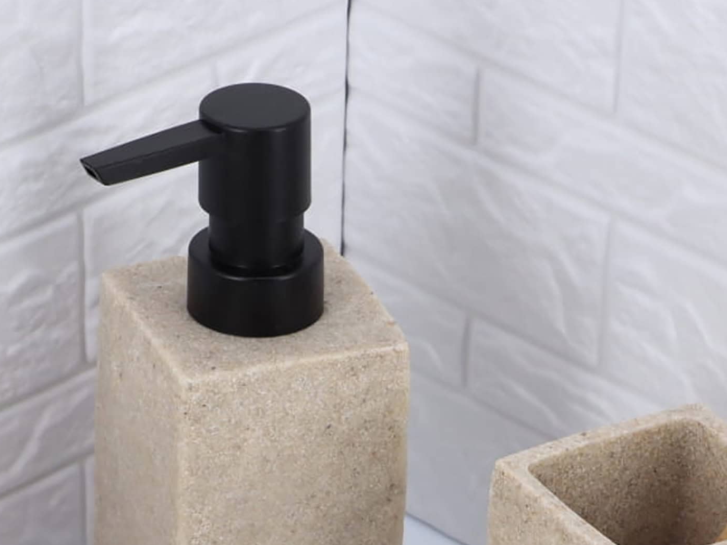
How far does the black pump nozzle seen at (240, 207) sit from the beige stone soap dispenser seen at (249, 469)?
68 millimeters.
